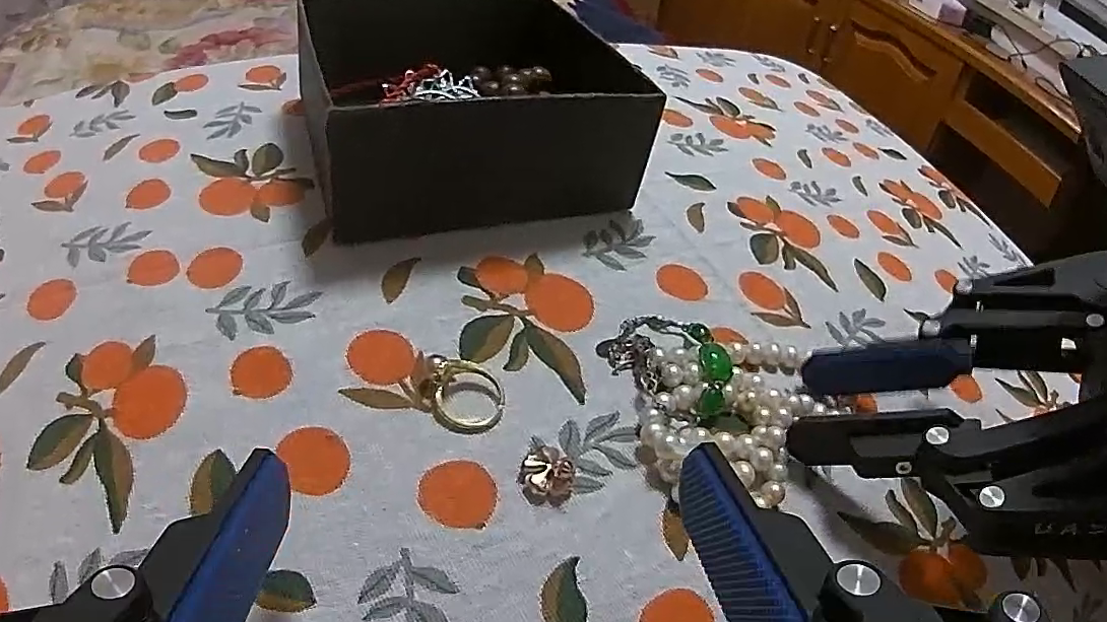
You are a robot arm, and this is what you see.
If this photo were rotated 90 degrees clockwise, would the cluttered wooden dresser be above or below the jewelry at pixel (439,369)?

below

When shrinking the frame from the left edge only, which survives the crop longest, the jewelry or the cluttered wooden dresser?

the cluttered wooden dresser

